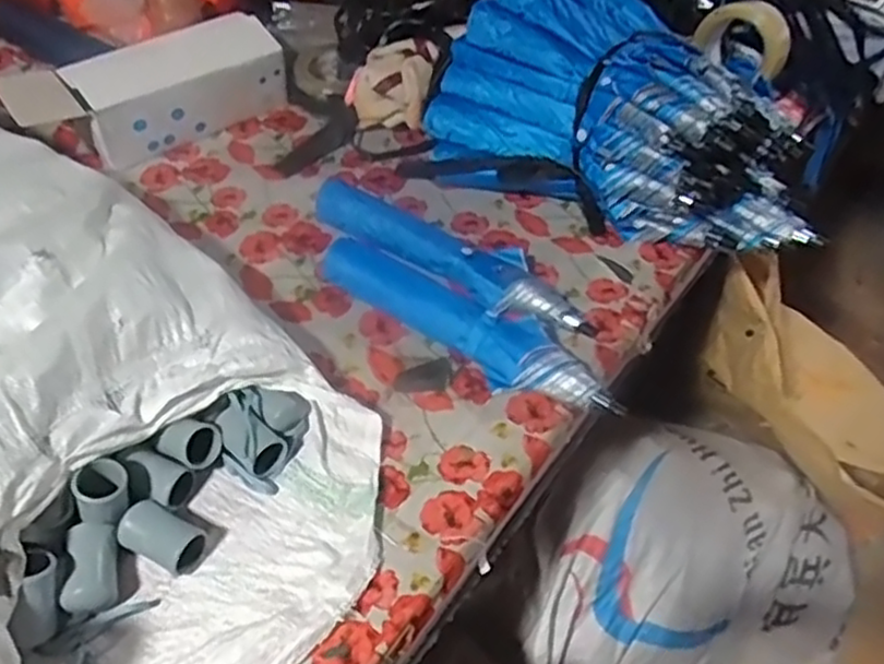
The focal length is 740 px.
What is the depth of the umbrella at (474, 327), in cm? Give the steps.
Endpoints: (323, 272), (625, 412)
Actual size ≈ 32.8 cm
Apparent size = √((625 − 323)² + (412 − 272)²) = 333 px
Depth = focal length × actual size / apparent size = 740 × 32.8 / 333 = 72.9 cm
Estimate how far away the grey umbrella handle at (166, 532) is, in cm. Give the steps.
Endpoints: (123, 516), (200, 556)
Actual size ≈ 6.7 cm
Apparent size = √((200 − 123)² + (556 − 516)²) = 87 px
Depth = focal length × actual size / apparent size = 740 × 6.7 / 87 = 57.0 cm
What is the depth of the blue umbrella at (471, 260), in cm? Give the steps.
Endpoints: (320, 187), (591, 335)
Actual size ≈ 32.8 cm
Apparent size = √((591 − 320)² + (335 − 187)²) = 309 px
Depth = focal length × actual size / apparent size = 740 × 32.8 / 309 = 78.6 cm
